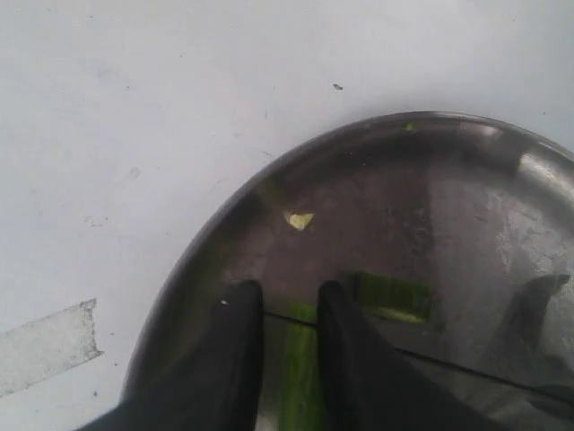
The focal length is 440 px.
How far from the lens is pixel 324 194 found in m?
0.18

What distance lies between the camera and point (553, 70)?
238mm

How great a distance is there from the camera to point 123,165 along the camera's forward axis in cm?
17.9

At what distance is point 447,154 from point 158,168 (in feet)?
0.41

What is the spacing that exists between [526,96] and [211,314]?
20.7cm

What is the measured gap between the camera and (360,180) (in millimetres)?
189

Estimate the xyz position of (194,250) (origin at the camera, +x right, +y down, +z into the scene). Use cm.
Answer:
(-3.4, 2.0, 16.2)

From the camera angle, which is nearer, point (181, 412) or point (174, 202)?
point (181, 412)

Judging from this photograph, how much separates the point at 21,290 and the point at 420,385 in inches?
5.79

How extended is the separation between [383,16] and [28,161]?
17.4 cm

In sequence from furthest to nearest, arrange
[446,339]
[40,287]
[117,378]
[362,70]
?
[362,70]
[446,339]
[40,287]
[117,378]

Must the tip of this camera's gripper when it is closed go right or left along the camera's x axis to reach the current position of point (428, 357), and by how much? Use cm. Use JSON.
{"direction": "right", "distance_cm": 2.4}

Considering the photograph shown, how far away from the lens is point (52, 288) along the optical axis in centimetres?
16.4

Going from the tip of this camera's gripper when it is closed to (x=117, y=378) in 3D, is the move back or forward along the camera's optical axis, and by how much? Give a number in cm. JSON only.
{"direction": "back", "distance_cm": 4.6}

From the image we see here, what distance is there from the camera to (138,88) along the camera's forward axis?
0.617 ft

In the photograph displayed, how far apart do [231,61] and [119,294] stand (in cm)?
11.0

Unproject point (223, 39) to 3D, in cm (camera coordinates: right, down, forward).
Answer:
(-2.8, -7.1, 20.2)

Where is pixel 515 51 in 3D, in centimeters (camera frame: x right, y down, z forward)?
(12.1, -7.6, 23.5)

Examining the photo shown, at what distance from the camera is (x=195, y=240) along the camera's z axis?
16.8 centimetres

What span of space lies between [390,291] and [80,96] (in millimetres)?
146

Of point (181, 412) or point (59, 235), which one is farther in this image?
point (59, 235)

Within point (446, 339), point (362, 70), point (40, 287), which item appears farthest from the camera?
point (362, 70)

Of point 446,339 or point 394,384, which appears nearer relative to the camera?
point 394,384

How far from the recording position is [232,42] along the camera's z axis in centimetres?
20.2

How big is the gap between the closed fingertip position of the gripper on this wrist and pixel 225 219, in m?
0.06

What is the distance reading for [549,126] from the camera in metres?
0.23

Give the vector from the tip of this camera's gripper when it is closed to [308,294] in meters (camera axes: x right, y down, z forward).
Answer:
(0.007, 0.008, 0.059)
